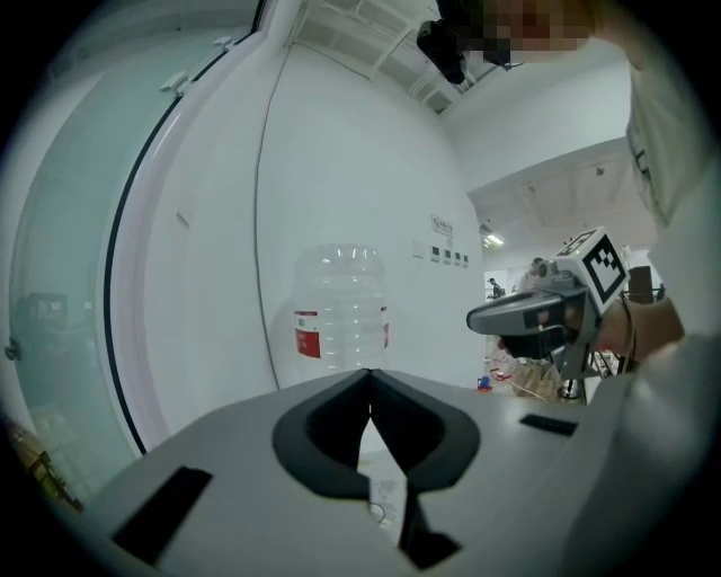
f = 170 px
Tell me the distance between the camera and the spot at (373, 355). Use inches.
14.4in
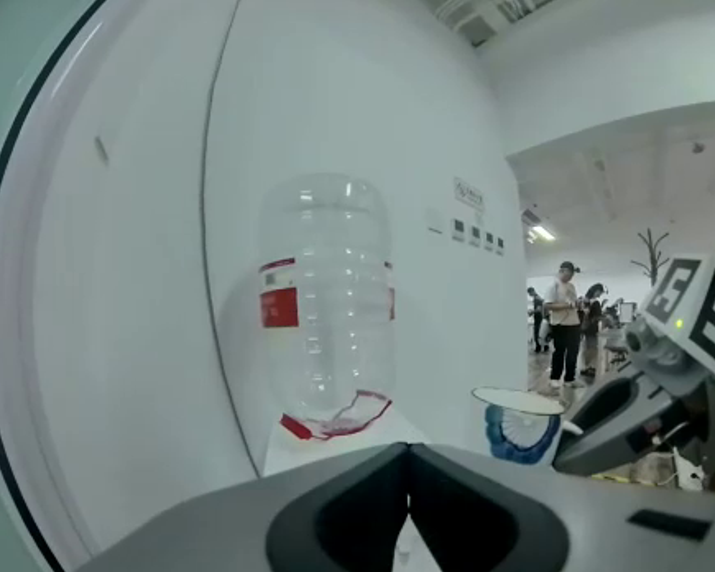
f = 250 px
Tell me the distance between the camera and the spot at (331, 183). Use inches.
15.5in
